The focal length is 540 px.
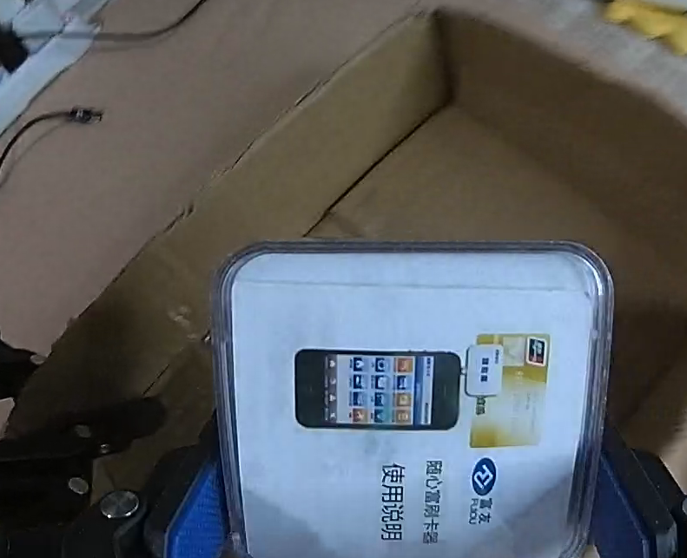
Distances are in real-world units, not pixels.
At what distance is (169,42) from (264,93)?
0.112 m

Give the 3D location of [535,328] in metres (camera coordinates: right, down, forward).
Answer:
(0.032, 0.009, 0.086)

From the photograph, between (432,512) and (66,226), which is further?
(66,226)

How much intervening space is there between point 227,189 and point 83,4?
0.342m

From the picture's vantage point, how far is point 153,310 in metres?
0.208

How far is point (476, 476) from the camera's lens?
8.8cm

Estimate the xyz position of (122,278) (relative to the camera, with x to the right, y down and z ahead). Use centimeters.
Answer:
(-8.3, 0.0, 18.8)

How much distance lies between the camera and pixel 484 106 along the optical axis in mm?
232

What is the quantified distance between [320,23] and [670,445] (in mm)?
297

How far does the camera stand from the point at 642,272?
7.62 inches

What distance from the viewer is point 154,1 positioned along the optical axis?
1.230 feet

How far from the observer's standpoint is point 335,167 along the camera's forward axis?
0.759ft

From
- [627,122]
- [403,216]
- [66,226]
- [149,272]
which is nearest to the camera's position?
[627,122]

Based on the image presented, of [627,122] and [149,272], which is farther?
[149,272]

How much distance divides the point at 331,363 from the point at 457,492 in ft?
0.106

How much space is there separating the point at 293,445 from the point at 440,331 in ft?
0.107

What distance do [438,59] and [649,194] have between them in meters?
0.111

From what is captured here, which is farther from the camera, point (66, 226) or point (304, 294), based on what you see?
point (66, 226)

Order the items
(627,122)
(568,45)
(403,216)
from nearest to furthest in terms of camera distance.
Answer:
(627,122) → (403,216) → (568,45)

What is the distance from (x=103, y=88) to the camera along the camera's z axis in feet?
1.127

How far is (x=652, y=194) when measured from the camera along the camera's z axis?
185 mm

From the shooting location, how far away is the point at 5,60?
341 mm

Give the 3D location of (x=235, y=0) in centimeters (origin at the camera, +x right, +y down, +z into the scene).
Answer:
(-8.2, -19.8, 34.4)
